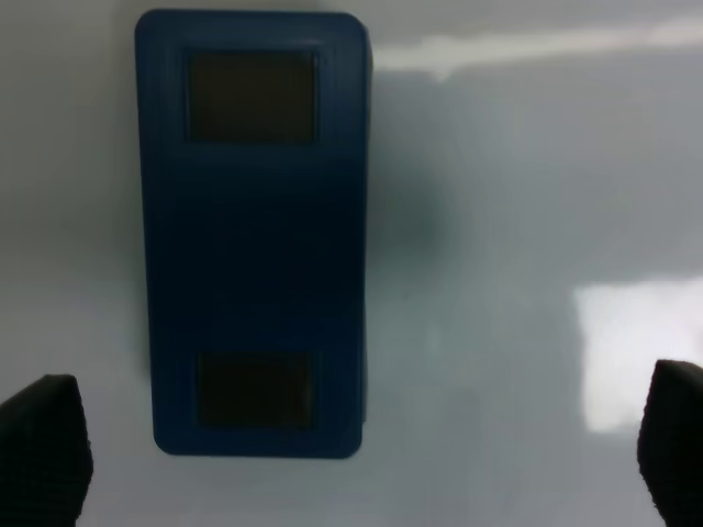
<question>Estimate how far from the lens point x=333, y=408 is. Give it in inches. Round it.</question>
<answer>It's about 6 inches away.</answer>
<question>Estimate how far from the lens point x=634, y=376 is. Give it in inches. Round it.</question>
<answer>It's about 7 inches away.</answer>
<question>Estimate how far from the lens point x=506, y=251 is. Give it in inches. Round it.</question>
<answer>It's about 7 inches away.</answer>
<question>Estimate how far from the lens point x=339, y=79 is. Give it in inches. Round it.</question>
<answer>It's about 6 inches away.</answer>
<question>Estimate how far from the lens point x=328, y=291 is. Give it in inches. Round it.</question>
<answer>It's about 6 inches away.</answer>
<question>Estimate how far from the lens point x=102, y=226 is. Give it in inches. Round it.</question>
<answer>It's about 7 inches away.</answer>
